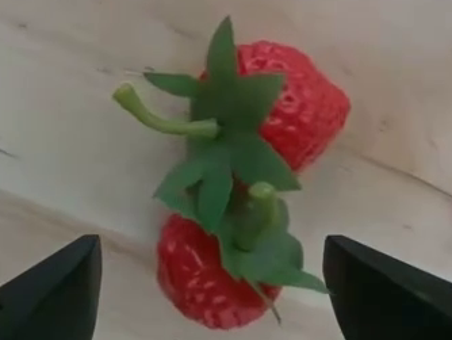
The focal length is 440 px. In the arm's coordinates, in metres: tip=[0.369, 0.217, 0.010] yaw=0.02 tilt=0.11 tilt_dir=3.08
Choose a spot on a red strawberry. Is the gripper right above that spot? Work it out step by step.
Red strawberry: at (214, 300)
Going straight down, the gripper lands at: (225, 251)
Gap right in the picture: about -0.002 m
Gap up in the picture: about -0.005 m
Picture right, in the arm's axes = (cos(yaw), sin(yaw)) = (cos(0.02), sin(0.02)) = (1.000, 0.020)
Picture up, in the arm's axes = (-sin(yaw), cos(yaw)) = (-0.020, 1.000)
Move = gap right * picture right + gap up * picture up = -0.002 * (1.000, 0.020) + (-0.005) * (-0.020, 1.000) = (-0.002, -0.005) m
New position = tip + move = (0.369, 0.217) + (-0.002, -0.005) = (0.367, 0.212) m
Distance to move = sqrt((-0.002)^2 + (-0.005)^2) = 0.005 m
Lined up (within 0.02 m)? 0.005 < 0.02, so yes
